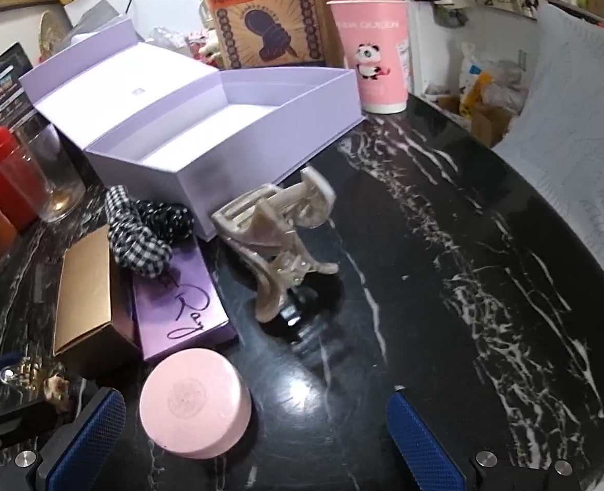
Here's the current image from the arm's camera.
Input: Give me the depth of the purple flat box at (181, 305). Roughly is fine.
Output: Roughly 0.16m from the viewpoint.
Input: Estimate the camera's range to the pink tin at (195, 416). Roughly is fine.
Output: It's 0.11m away.
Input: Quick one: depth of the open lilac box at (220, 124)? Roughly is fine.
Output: Around 0.38m.
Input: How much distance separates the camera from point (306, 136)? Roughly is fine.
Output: Estimated at 0.27m.
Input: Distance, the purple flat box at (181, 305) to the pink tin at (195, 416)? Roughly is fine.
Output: They're about 0.07m apart.
